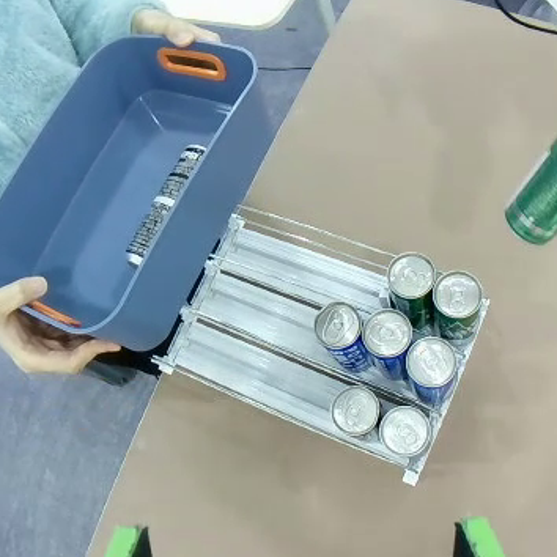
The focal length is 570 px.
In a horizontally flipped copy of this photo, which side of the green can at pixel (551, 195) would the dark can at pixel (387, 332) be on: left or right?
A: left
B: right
B
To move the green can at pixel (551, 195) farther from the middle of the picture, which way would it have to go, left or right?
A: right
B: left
A
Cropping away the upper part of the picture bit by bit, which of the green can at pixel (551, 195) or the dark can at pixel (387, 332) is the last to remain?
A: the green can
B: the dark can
B
